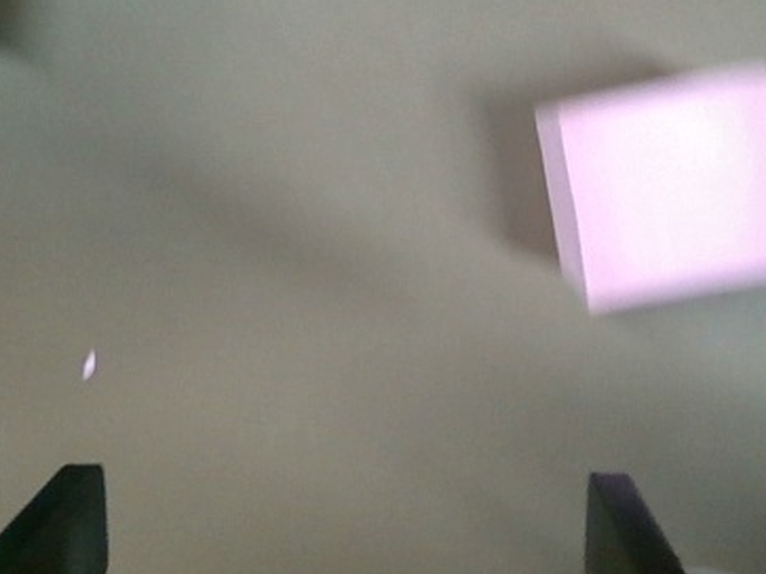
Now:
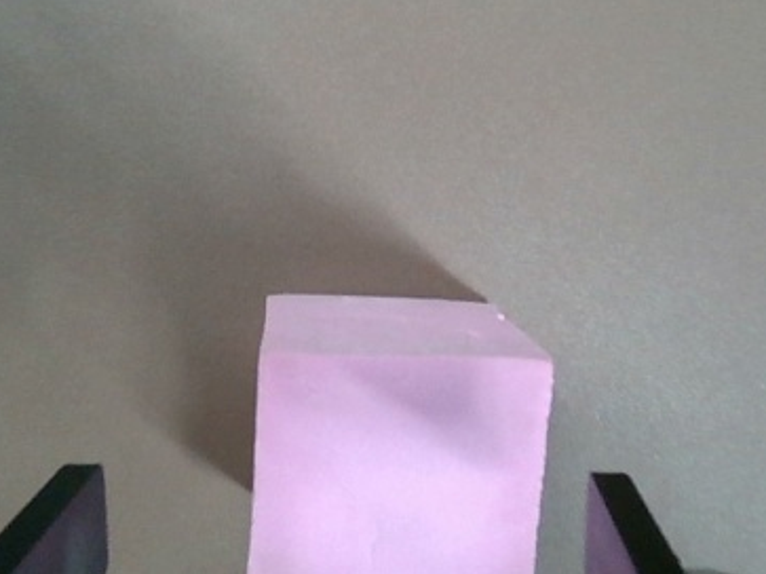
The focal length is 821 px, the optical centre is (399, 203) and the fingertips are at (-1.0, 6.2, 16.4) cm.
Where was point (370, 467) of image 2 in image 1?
[654, 182]
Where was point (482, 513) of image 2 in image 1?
[742, 193]
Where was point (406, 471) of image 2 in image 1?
[680, 174]
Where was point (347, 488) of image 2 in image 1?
[641, 199]
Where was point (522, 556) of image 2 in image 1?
out of view
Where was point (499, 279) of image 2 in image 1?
[710, 51]
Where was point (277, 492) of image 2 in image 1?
[594, 212]
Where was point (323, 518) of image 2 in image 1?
[630, 221]
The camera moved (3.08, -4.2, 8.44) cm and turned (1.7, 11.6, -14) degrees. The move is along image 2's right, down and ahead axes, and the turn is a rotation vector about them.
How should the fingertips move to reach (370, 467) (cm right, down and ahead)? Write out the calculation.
Same point in image 1: (654, 182)
Lens distortion: small
Without the rotation = (654, 182) rotated by (-1.7, -11.6, 14) degrees = (477, 247)
Parallax in y = 247 - 467 = -220 px
Pixels from centre = 247 - 203 = 44 px
Depth = (focal length × move down - pixels from centre × move ahead) / parallax = (821 × (-4.2) - 44 × 8.44) / (-220) = (-3448.2 - 371.36) / (-220) = -3819.56 / (-220) = 17.4 cm
Right of the camera = (x - centre x) × depth / focal length = (370 - 399) × 17.4 / 821 = -0.6 cm
Down from the camera = (y - centre y) × depth / focal length = (467 - 203) × 17.4 / 821 = 5.6 cm
Offset = (right, down, depth) - fingertips = (-0.6, 5.6, 17.4) - (-1.0, 6.2, 16.4) = (0.4, -0.6, 1.0) cm
Would the fingertips close on that exact spot? maybe
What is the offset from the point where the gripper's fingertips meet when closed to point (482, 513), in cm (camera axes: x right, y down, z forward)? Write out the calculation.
Same point in image 1: (742, 193)
Lens distortion: small
Without the rotation = (742, 193) rotated by (-1.7, -11.6, 14) degrees = (551, 276)
Parallax in y = 276 - 513 = -237 px
Pixels from centre = 276 - 203 = 73 px
Depth = (focal length × move down - pixels from centre × move ahead) / parallax = (821 × (-4.2) - 73 × 8.44) / (-237) = (-3448.2 - 616.12) / (-237) = -4064.32 / (-237) = 17.1 cm
Right of the camera = (x - centre x) × depth / focal length = (482 - 399) × 17.1 / 821 = 1.7 cm
Down from the camera = (y - centre y) × depth / focal length = (513 - 203) × 17.1 / 821 = 6.5 cm
Offset = (right, down, depth) - fingertips = (1.7, 6.5, 17.1) - (-1.0, 6.2, 16.4) = (2.7, 0.3, 0.7) cm
Would the fingertips close on that exact spot? maybe
